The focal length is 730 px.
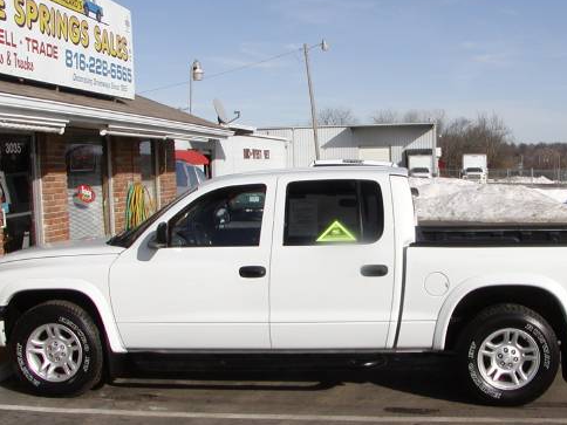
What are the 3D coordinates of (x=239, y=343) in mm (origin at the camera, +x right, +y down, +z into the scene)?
(-341, 1022, 5674)

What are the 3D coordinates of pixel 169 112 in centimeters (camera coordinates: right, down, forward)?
(-215, -188, 1393)

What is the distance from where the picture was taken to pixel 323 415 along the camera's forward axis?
5.52 m

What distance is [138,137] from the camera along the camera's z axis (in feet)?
38.9

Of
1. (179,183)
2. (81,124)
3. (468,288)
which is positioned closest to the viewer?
(468,288)

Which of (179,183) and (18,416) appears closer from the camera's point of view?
(18,416)

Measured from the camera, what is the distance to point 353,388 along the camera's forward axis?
6182mm

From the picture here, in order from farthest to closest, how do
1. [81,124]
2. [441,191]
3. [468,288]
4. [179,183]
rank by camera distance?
[441,191]
[179,183]
[81,124]
[468,288]

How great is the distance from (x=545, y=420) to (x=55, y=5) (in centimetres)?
776

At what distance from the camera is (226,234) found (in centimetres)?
579

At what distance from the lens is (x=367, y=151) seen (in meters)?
51.1

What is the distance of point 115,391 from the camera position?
619 cm

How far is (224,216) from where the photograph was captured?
590cm

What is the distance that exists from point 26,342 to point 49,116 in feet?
10.8

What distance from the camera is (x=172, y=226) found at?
19.0ft

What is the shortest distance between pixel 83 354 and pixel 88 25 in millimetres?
6199

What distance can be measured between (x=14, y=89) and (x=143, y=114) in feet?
11.0

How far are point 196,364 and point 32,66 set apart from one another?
4970 millimetres

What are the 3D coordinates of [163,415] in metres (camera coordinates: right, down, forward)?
(-0.92, 1.56, 5.61)

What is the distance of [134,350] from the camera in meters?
5.88

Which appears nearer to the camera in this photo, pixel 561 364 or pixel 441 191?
pixel 561 364

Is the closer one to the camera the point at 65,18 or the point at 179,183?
the point at 65,18

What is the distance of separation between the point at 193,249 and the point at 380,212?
1.48m
